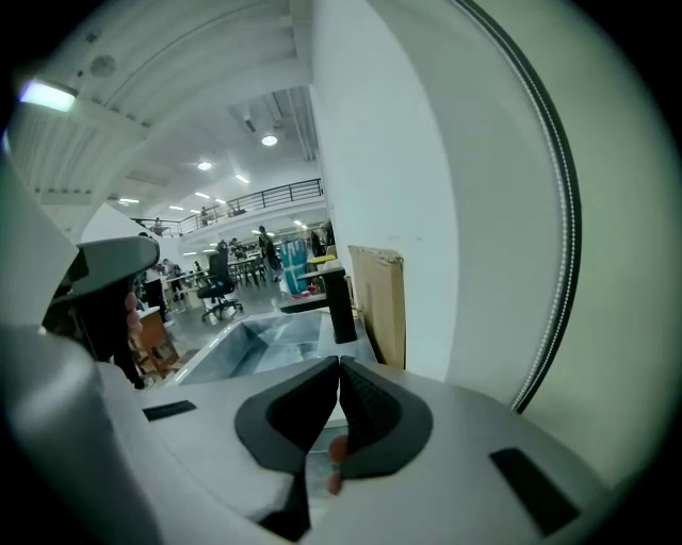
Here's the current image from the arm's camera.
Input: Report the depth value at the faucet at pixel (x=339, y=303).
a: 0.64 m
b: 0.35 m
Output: b
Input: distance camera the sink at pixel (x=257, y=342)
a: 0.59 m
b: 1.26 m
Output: a
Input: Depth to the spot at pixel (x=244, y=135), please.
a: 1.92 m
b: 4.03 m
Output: b
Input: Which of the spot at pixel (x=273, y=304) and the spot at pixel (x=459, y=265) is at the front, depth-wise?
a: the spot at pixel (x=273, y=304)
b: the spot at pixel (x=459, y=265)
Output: b
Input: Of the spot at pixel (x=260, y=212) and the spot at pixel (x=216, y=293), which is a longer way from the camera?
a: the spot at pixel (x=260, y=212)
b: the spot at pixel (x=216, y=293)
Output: a
